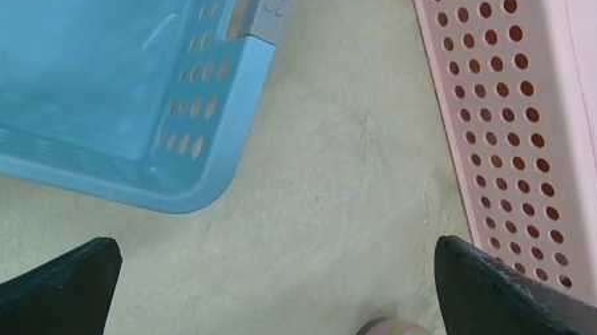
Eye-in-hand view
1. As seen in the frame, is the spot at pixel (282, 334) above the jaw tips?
no
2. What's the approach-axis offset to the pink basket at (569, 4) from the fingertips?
143 millimeters
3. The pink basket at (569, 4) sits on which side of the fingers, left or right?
right
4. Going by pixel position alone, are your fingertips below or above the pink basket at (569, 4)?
below
